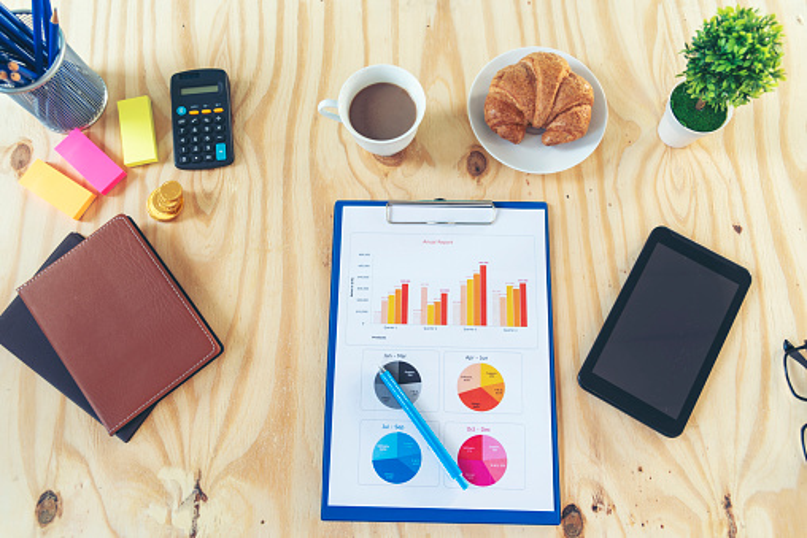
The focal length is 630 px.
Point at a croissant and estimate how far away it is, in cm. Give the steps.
Position in the image: (539, 100)
Edge pixels: (485, 99), (593, 102)
Apparent size = √((593 - 485)² + (102 - 99)²) = 108 px
Actual size ≈ 10.7 cm
Depth = focal length · actual size / apparent size = 630 · 10.7 / 108 = 62.4 cm
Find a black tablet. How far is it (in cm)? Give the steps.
Position in the image: (664, 330)
Edge pixels: (628, 413), (702, 246)
Apparent size = √((702 - 628)² + (413 - 246)²) = 183 px
Actual size ≈ 17.7 cm
Depth = focal length · actual size / apparent size = 630 · 17.7 / 183 = 60.9 cm
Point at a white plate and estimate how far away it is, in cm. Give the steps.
Position in the image: (531, 142)
Edge pixels: (469, 99), (598, 143)
Apparent size = √((598 - 469)² + (143 - 99)²) = 136 px
Actual size ≈ 14.0 cm
Depth = focal length · actual size / apparent size = 630 · 14.0 / 136 = 64.9 cm
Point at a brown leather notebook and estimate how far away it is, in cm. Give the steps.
Position in the image: (119, 322)
Edge pixels: (75, 248), (164, 395)
Apparent size = √((164 - 75)² + (395 - 248)²) = 172 px
Actual size ≈ 16.8 cm
Depth = focal length · actual size / apparent size = 630 · 16.8 / 172 = 61.5 cm
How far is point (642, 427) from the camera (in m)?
0.616
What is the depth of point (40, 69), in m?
0.598
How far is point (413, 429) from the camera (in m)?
0.615
